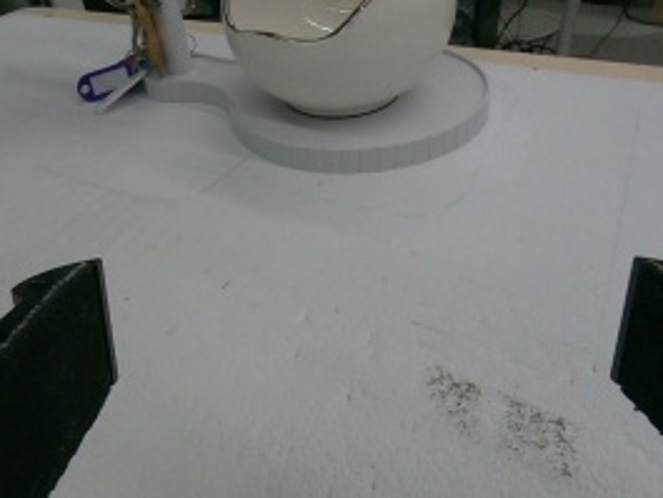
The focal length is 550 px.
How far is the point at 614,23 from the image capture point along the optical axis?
2140mm

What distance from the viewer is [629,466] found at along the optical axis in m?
0.166

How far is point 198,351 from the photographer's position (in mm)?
211

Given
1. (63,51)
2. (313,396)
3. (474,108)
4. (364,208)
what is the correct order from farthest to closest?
(63,51) → (474,108) → (364,208) → (313,396)

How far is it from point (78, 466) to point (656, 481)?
0.180m

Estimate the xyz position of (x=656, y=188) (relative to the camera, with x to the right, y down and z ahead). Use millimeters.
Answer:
(160, -29, 275)

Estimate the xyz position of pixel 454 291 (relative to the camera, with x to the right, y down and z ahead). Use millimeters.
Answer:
(51, 18, 228)

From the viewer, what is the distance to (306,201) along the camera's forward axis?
28.6 centimetres

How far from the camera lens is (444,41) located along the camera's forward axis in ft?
1.017

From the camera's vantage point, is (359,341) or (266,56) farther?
(266,56)

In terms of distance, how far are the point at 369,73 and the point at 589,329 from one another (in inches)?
6.48

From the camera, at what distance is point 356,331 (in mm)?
215

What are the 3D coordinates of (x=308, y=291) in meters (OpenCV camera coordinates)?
(-0.010, 0.018, 0.234)

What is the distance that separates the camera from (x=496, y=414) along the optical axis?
0.183m

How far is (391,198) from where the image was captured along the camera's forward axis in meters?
0.282

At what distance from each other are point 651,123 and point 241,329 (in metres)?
0.267

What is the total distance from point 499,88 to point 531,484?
281mm

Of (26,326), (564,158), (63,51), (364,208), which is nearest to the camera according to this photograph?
(26,326)

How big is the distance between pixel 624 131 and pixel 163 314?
10.73 inches

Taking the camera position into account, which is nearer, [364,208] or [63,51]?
[364,208]

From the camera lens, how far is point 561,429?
0.177 m

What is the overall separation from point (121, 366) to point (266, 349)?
5.7 centimetres

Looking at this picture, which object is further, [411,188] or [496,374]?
[411,188]
